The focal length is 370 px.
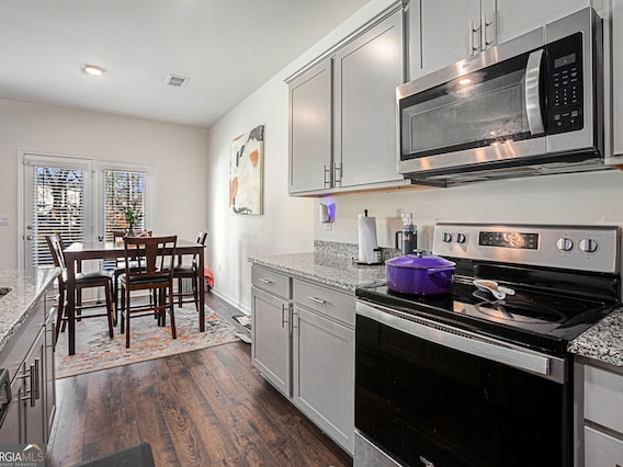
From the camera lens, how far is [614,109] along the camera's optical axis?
1092mm

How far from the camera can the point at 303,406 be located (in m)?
2.04

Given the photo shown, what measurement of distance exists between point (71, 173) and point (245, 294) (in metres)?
2.87

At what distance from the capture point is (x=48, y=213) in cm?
484

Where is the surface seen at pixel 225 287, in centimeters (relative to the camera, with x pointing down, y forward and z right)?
(76, 518, -120)

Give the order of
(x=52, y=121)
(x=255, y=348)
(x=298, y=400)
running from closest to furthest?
(x=298, y=400), (x=255, y=348), (x=52, y=121)

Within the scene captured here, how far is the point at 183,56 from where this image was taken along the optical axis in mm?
3332

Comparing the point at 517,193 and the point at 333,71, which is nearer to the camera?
the point at 517,193

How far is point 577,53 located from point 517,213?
2.21ft

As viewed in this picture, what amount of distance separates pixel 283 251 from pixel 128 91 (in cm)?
260

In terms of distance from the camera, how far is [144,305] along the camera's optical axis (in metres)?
4.90

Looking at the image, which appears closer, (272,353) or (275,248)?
(272,353)

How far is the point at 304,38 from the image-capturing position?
302 cm

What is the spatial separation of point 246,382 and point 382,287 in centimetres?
157

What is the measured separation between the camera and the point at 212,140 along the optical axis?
5709mm

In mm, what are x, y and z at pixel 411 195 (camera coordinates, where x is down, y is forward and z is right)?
(-221, 2112, 589)

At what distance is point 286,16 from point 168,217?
3.80 m

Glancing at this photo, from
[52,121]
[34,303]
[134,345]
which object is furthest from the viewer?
[52,121]

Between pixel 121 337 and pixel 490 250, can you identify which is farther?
pixel 121 337

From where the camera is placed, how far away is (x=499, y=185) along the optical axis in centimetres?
167

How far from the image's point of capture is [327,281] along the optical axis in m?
1.79

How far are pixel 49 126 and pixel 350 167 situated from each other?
14.9 ft

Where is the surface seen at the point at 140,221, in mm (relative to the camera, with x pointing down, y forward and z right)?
(-168, 5456, -2492)
